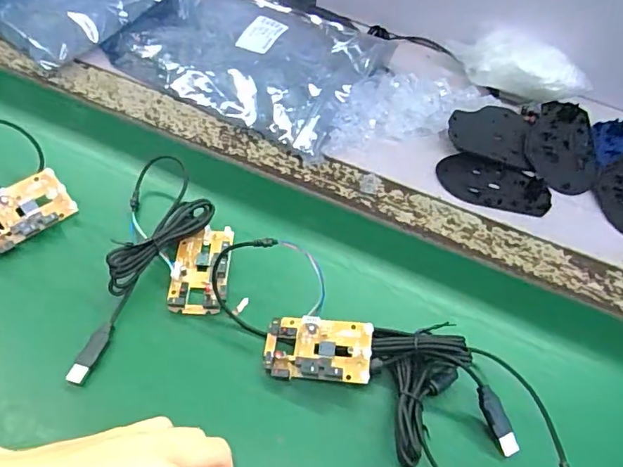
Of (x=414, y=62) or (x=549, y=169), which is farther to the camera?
(x=414, y=62)

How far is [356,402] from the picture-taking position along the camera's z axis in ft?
1.227

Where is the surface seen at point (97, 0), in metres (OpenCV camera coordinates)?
(-0.242, -0.263, 0.579)

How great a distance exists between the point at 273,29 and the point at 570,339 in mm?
426

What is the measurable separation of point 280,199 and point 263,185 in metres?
0.023

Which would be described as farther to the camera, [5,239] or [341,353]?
[5,239]

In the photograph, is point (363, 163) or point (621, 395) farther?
point (363, 163)

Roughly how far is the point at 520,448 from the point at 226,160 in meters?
0.350

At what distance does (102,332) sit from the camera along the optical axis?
381 mm

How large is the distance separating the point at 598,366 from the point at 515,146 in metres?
0.231

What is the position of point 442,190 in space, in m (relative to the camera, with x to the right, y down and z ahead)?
(0.130, -0.042, 0.506)

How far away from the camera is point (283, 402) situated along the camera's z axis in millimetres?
370

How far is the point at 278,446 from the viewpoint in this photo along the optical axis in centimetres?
36.0

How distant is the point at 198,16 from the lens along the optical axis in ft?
1.967

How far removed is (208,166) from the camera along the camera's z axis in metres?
0.495

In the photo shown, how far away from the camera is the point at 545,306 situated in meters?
0.436

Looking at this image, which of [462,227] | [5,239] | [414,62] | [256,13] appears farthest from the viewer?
[414,62]

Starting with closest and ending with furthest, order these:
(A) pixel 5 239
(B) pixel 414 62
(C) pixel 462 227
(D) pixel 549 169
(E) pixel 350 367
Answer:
(E) pixel 350 367 → (A) pixel 5 239 → (C) pixel 462 227 → (D) pixel 549 169 → (B) pixel 414 62

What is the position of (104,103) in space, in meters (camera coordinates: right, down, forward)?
(-0.217, -0.136, 0.537)

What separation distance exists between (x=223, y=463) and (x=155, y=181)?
271 millimetres

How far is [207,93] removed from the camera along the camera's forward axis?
0.544 m

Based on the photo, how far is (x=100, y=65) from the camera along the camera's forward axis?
0.573 meters

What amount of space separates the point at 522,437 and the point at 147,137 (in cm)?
42.4
